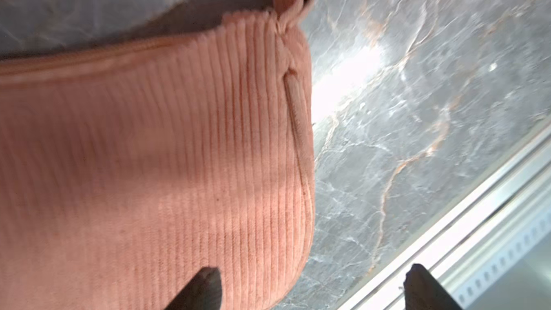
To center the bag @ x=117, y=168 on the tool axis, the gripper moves 3.0 inches to the left and 1.0 inches up.
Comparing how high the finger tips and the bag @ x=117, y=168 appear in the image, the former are lower.
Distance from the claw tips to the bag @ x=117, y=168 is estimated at 3.3 inches.
